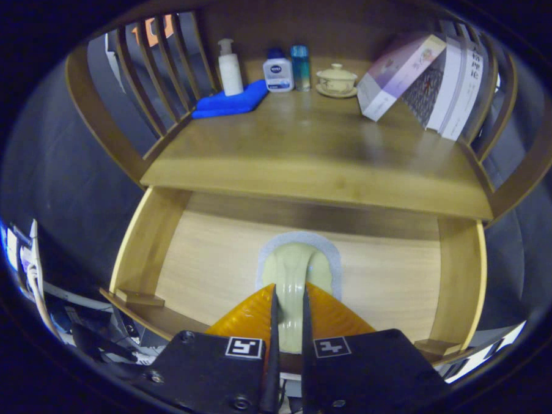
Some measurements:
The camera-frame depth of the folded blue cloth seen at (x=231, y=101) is 32.5 centimetres.
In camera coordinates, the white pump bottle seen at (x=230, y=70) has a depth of 31.6 centimetres.
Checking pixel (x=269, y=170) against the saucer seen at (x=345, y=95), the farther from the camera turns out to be the saucer seen at (x=345, y=95).
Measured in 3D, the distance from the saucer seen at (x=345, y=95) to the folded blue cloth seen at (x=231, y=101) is 22.2 centimetres.
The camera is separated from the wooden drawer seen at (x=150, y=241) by 27.6 centimetres.
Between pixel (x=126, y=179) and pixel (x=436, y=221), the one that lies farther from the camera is pixel (x=126, y=179).
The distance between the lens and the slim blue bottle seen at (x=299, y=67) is 30.5 centimetres.
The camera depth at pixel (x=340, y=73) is 27.2 centimetres.
